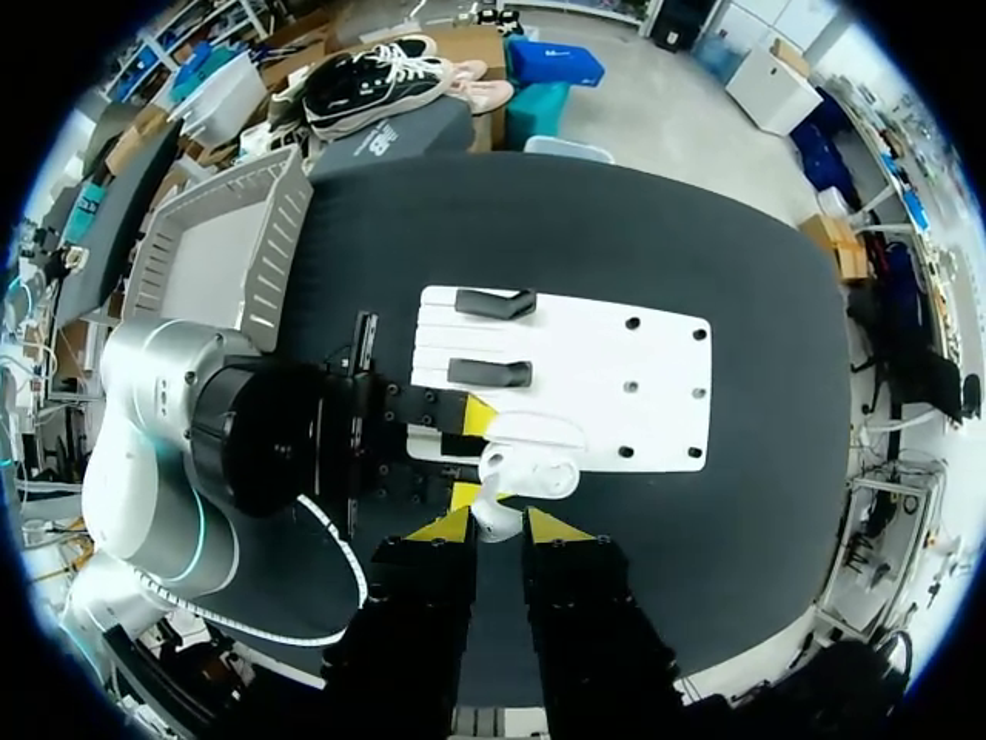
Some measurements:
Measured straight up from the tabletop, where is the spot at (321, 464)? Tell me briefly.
Its height is 13.5 cm.
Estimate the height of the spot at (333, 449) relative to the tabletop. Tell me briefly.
It's 13.4 cm up.
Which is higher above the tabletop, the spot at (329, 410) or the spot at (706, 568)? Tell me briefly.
The spot at (329, 410) is higher.
